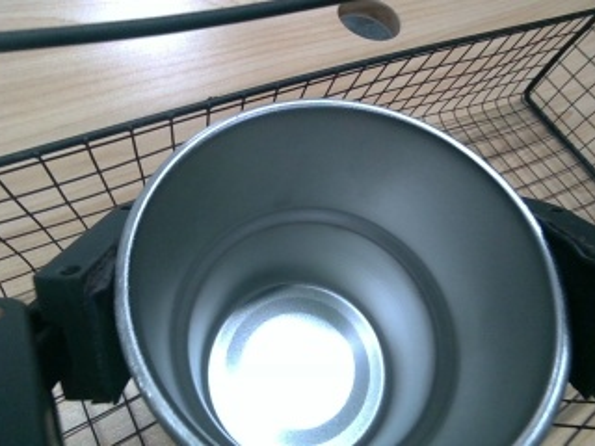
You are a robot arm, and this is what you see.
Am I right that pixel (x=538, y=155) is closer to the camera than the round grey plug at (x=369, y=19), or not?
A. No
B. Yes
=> B. Yes
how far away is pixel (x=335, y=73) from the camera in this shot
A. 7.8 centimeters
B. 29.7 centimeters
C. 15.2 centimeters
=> C. 15.2 centimeters
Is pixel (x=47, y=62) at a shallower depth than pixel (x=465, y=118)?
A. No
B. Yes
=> B. Yes
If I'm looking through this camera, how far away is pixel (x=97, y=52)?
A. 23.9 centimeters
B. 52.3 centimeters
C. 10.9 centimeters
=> A. 23.9 centimeters
